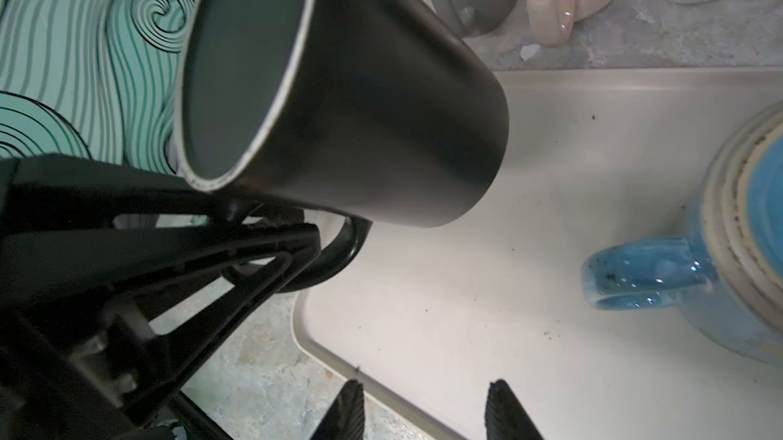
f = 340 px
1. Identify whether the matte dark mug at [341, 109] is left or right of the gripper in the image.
left
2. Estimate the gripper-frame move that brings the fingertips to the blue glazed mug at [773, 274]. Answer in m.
right 0.104m; up 0.027m; forward 0.019m
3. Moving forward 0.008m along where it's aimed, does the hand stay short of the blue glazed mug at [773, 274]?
yes
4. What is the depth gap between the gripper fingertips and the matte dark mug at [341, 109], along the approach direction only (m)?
approximately 0.026m
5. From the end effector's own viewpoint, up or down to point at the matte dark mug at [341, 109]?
up
